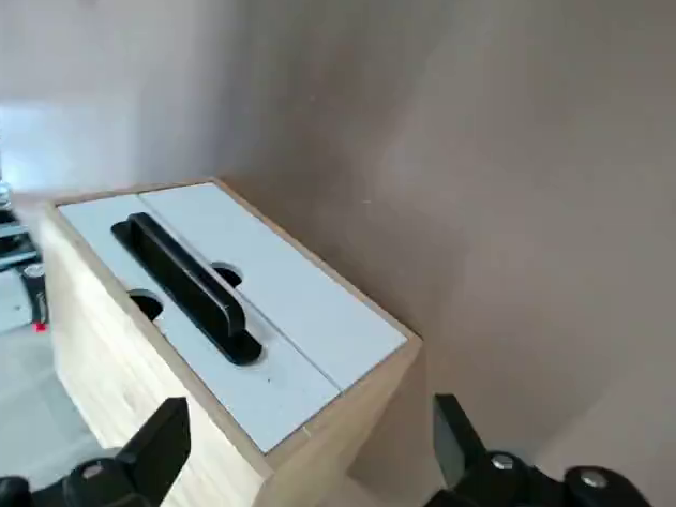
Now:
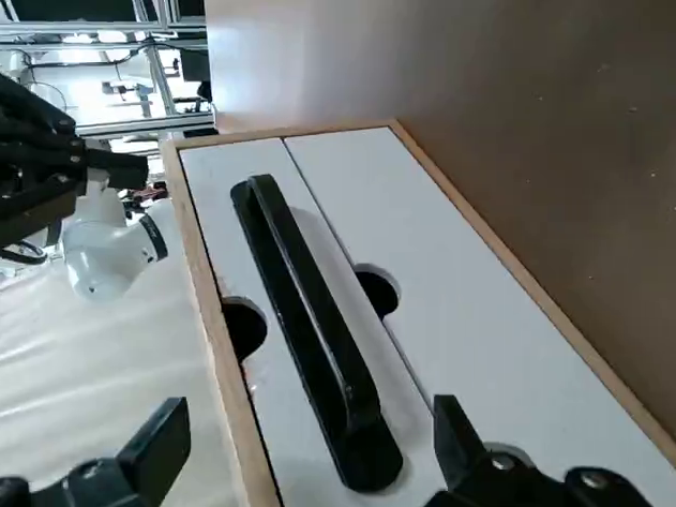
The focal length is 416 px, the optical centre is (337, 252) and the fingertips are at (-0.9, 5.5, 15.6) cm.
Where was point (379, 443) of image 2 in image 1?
[246, 342]
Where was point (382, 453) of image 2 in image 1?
[249, 346]
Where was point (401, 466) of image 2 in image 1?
[261, 349]
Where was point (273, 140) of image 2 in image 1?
[129, 196]
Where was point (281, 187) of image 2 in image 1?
[154, 219]
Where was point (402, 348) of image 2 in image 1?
[248, 299]
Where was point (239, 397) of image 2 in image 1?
[158, 337]
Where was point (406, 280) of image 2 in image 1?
[244, 266]
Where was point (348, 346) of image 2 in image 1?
[222, 289]
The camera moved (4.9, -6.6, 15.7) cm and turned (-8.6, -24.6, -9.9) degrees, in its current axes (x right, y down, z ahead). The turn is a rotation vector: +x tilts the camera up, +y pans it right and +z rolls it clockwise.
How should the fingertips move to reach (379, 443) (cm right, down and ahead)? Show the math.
Same point in image 1: (246, 342)
Lens distortion: small
With the camera's turn undone = (246, 342) rotated by (8.6, 24.6, 9.9) degrees = (418, 276)
Disparity in y = 276 - 443 = -167 px
Pixels from centre = 276 - 252 = 24 px
Depth = (focal length * move down - pixels from centre * move ahead) / disparity = (416 * (-6.6) - 24 * 15.7) / (-167) = (-2745.6 - 376.8) / (-167) = -3122.4 / (-167) = 18.7 cm
Right of the camera = (x - centre x) * depth / focal length = (379 - 337) * 18.7 / 416 = 1.9 cm
Down from the camera = (y - centre y) * depth / focal length = (443 - 252) * 18.7 / 416 = 8.6 cm
Offset = (right, down, depth) - fingertips = (1.9, 8.6, 18.7) - (-0.9, 5.5, 15.6) = (2.8, 3.1, 3.1) cm
Is that point where the fingertips would close? no
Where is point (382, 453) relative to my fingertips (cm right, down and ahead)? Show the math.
Same point in image 1: (249, 346)
Lens distortion: small
With the camera's turn undone = (249, 346) rotated by (8.6, 24.6, 9.9) degrees = (421, 281)
Disparity in y = 281 - 453 = -172 px
Pixels from centre = 281 - 252 = 29 px
Depth = (focal length * move down - pixels from centre * move ahead) / disparity = (416 * (-6.6) - 29 * 15.7) / (-172) = (-2745.6 - 455.3) / (-172) = -3200.9 / (-172) = 18.6 cm
Right of the camera = (x - centre x) * depth / focal length = (382 - 337) * 18.6 / 416 = 2.0 cm
Down from the camera = (y - centre y) * depth / focal length = (453 - 252) * 18.6 / 416 = 9.0 cm
Offset = (right, down, depth) - fingertips = (2.0, 9.0, 18.6) - (-0.9, 5.5, 15.6) = (2.9, 3.5, 3.0) cm
Is that point where the fingertips would close? no
